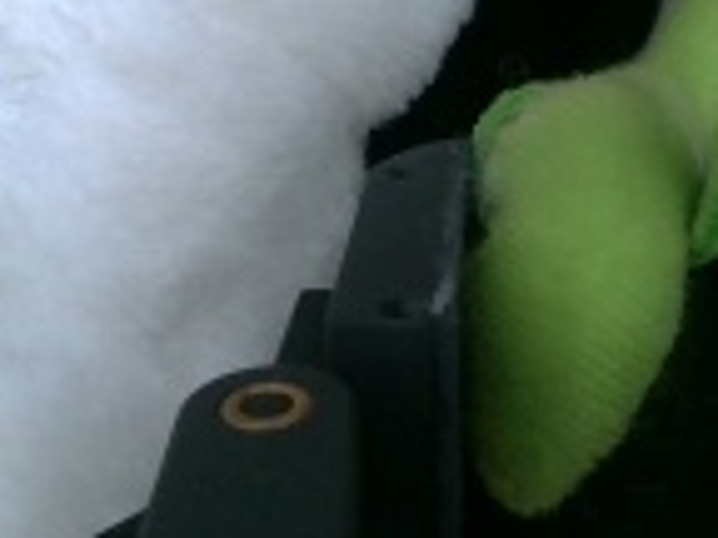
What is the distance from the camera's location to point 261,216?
0.105 metres

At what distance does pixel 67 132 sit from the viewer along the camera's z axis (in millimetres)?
113

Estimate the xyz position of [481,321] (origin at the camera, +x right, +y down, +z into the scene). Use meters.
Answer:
(0.010, 0.004, 0.084)

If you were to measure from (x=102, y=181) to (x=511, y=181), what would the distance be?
47mm

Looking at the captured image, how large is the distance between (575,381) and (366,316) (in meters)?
0.019

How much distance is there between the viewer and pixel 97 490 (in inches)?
3.99

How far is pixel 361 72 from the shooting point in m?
0.122

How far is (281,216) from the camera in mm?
104

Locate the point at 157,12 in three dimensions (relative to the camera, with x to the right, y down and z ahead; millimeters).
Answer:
(-21, -27, 114)

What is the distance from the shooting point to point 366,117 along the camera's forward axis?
0.120 m

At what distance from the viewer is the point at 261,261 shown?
103mm

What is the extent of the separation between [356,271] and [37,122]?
50 mm

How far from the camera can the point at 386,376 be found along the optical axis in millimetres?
73

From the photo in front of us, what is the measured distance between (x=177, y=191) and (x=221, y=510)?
0.058 metres

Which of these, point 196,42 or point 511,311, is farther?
point 196,42

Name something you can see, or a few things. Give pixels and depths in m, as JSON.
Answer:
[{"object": "green bamboo stalk", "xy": [580, 286], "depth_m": 0.081}]

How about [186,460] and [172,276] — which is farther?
[172,276]
